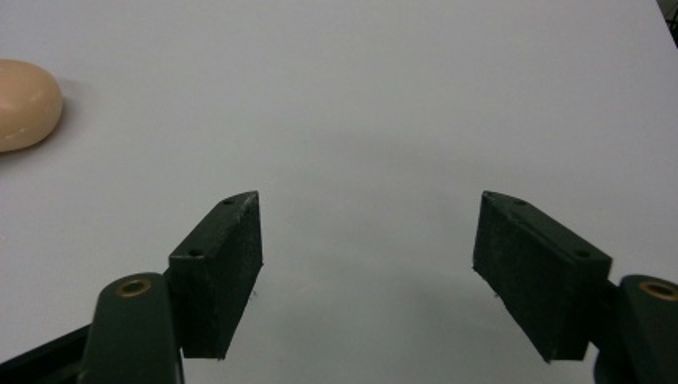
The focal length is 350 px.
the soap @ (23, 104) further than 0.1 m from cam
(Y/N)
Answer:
Y
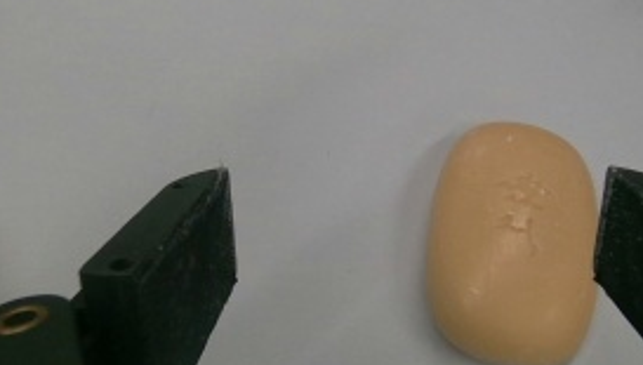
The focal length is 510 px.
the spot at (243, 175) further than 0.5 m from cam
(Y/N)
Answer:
N
